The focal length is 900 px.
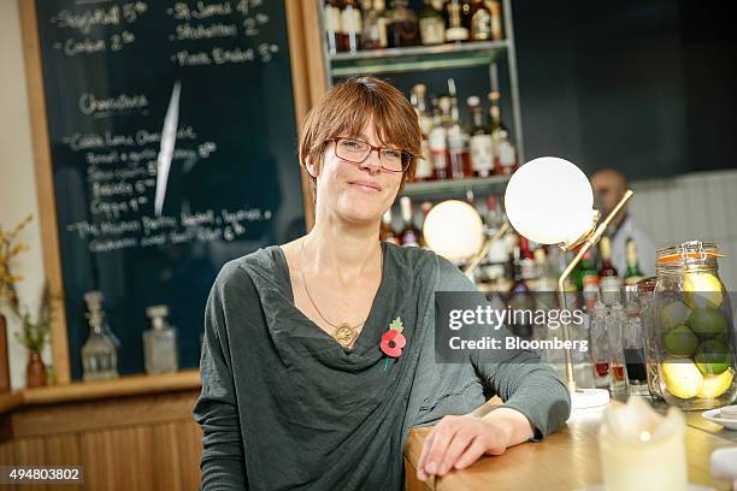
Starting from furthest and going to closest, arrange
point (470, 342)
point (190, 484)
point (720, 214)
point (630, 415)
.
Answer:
point (720, 214) → point (190, 484) → point (470, 342) → point (630, 415)

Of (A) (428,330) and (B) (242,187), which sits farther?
(B) (242,187)

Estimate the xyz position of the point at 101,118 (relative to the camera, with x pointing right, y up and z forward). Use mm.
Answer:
(-996, 474, 3348)

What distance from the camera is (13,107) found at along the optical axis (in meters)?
3.35

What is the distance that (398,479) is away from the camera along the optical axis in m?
1.65

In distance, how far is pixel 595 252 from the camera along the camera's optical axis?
363 cm

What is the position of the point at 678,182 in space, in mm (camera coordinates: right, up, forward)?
(1427, 291, 4125)

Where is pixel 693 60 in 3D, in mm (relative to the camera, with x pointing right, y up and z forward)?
(1489, 848, 4113)

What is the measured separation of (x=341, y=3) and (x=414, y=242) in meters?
0.95

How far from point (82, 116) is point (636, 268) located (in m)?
2.18

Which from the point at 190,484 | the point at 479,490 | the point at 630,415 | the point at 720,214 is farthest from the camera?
the point at 720,214

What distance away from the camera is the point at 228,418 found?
1.70 meters

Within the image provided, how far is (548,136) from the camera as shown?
401 centimetres

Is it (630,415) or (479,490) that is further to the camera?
(479,490)

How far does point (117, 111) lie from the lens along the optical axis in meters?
3.35

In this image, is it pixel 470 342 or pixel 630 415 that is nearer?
pixel 630 415

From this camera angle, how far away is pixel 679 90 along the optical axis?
410 cm

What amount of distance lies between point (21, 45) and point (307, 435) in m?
2.33

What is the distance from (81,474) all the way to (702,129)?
9.90ft

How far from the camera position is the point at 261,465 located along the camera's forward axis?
1.66 m

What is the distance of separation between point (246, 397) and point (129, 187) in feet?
6.15

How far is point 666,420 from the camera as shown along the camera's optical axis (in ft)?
2.77

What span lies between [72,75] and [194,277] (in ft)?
2.88
